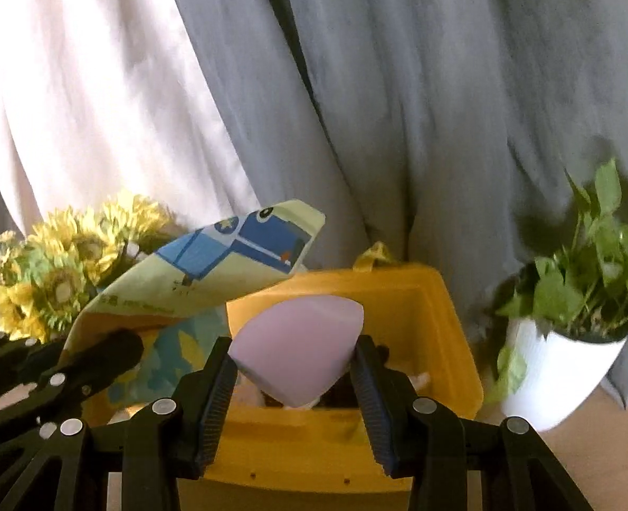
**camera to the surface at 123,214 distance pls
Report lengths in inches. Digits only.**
12.3

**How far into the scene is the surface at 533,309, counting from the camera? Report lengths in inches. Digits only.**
7.2

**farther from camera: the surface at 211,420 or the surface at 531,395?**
surface at 531,395

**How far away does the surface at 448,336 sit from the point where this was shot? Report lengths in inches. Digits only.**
9.7

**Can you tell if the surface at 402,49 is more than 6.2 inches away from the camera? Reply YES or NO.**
YES.

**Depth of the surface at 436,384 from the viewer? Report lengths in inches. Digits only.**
9.9

